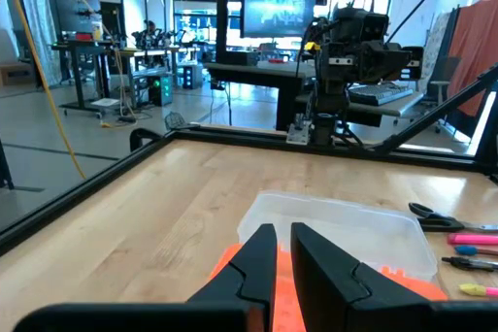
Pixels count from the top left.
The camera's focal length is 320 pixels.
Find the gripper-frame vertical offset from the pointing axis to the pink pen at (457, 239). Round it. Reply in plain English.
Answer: The gripper's vertical error to the pink pen at (457, 239), expressed in its own frame, is 17 cm down.
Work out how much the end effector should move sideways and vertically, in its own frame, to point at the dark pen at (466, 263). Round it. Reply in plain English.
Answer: To center the dark pen at (466, 263) on the tool axis, the gripper moves 25 cm right and 17 cm down.
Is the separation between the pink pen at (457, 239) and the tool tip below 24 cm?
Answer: No.
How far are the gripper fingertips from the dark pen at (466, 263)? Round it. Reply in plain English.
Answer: Measured from the fingertips, the dark pen at (466, 263) is 38 cm away.
